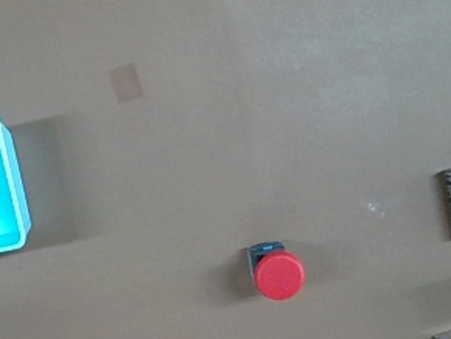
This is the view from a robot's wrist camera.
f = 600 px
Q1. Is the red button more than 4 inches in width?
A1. No.

